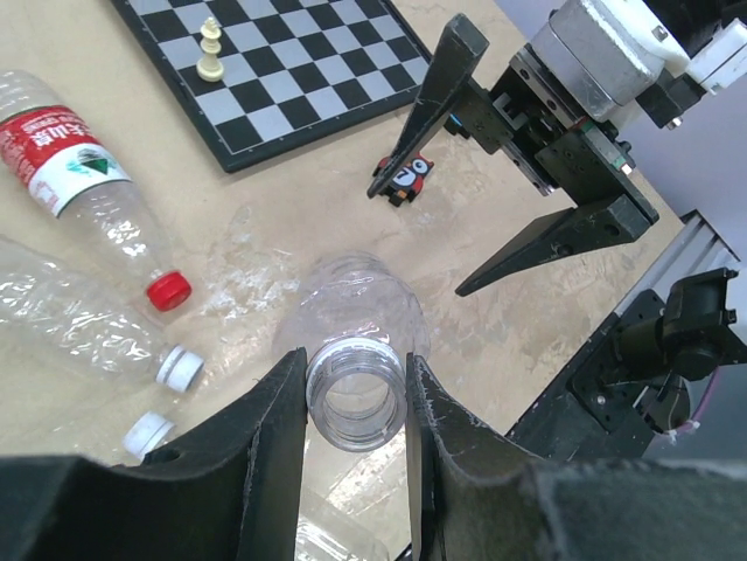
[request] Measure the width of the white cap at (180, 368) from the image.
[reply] 25 millimetres
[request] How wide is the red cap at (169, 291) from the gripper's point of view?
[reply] 30 millimetres
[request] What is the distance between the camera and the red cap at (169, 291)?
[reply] 352 millimetres
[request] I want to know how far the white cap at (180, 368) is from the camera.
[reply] 337 millimetres
